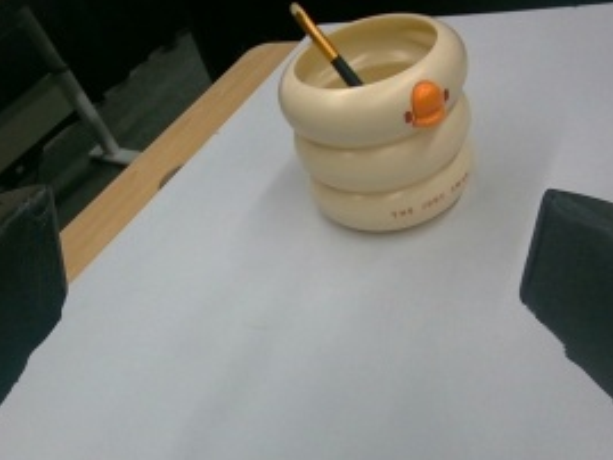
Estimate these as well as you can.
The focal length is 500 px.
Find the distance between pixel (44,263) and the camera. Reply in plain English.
Measured from the camera, pixel (44,263) is 8.0 centimetres away.
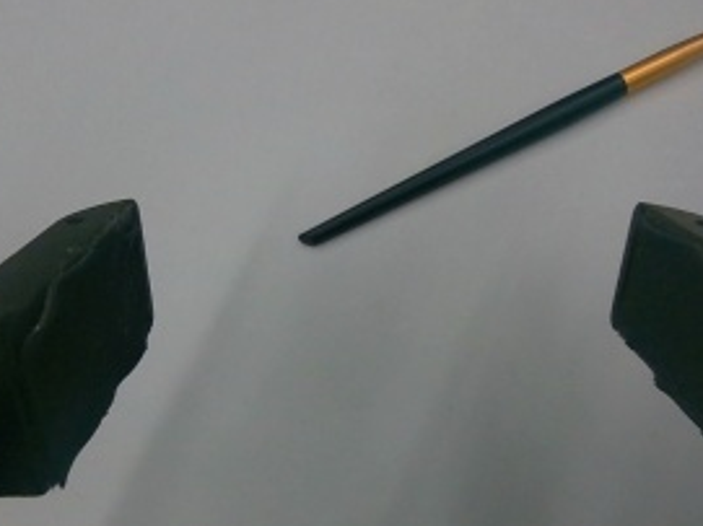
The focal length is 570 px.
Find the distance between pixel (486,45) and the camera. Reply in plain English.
Measured from the camera, pixel (486,45) is 19.6 centimetres away.
